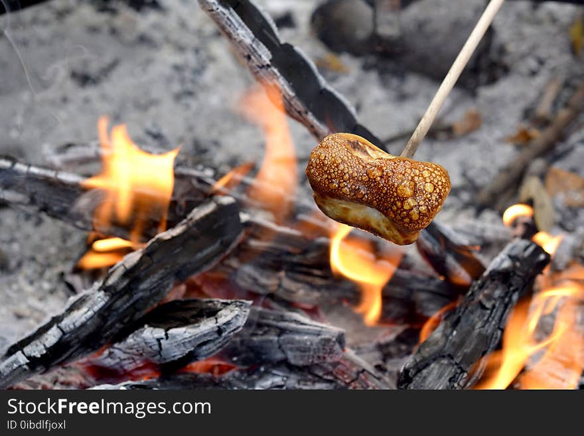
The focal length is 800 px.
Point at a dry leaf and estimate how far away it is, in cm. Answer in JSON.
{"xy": [523, 135], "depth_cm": 50.5}
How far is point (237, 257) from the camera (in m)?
0.393
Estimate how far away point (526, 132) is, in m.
0.504
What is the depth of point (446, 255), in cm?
38.6
